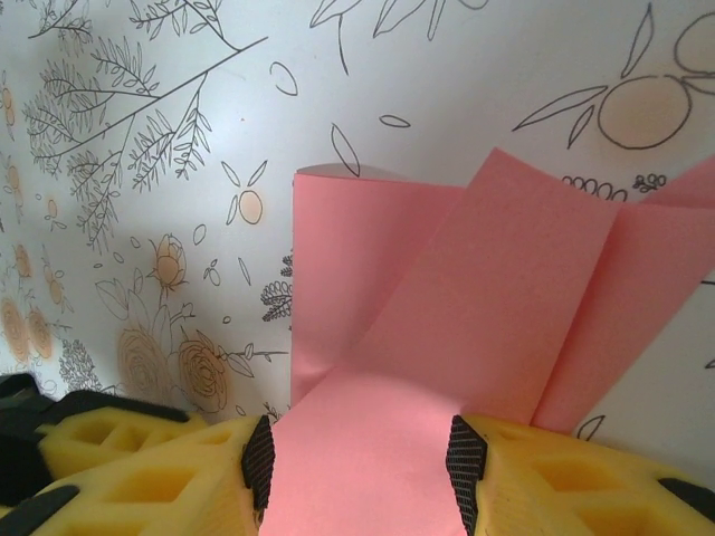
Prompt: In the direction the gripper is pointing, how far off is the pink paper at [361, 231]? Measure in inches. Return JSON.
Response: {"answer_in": 0.8}

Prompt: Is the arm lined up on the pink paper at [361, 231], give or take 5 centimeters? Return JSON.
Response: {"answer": true}

